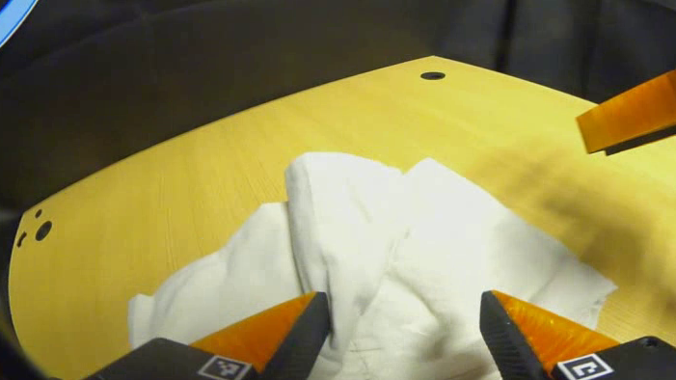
**Question:** depth of the spot at [581, 222]
**Answer:** Around 22.4 cm.

**Question:** Say how far the spot at [581, 222] is from the spot at [283, 376].
**Answer:** They're about 28.6 cm apart.

**Question:** Report the depth value at the spot at [260, 365].
**Answer:** 8.6 cm, roughly.

**Question:** In this photo, does the spot at [288, 125] lie less than 70 cm from the point the shot was taken from? True or false?
**Answer:** true

